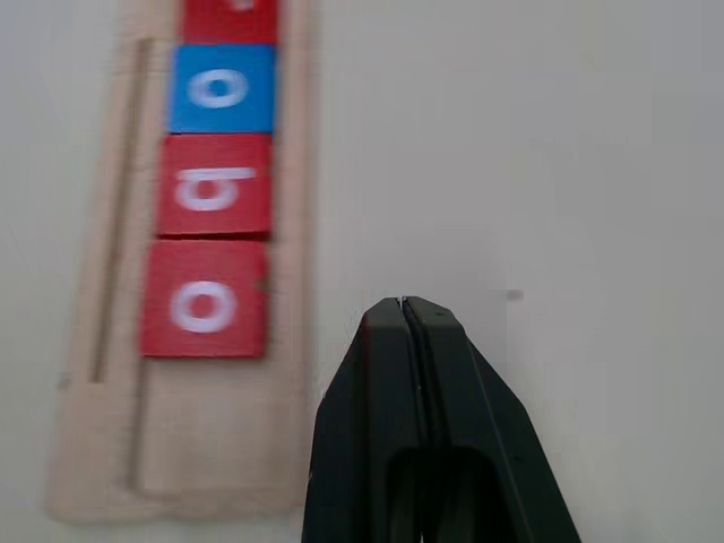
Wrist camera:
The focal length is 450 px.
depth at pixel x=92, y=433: 113 mm.
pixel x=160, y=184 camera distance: 130 mm.
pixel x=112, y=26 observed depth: 147 mm.
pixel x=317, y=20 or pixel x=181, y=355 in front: Pixel x=181, y=355.
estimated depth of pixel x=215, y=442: 113 mm.
